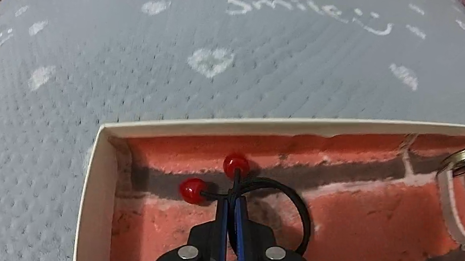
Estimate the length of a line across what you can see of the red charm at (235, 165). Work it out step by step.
True size ~ 1.5 cm
Endpoints: (223, 168), (249, 163)
Size in the image = sqrt((249 - 223)**2 + (168 - 163)**2) = 26 px
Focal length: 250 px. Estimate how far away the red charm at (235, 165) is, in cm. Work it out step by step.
Distance from the camera = focal length * true size / size in the image = 250 * 1.5 / 26 = 14.4 cm
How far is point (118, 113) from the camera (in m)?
0.176
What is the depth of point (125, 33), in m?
0.235
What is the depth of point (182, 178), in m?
0.145
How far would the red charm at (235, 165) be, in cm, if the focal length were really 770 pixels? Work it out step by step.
Distance from the camera = focal length * true size / size in the image = 770 * 1.5 / 26 = 44.4 cm
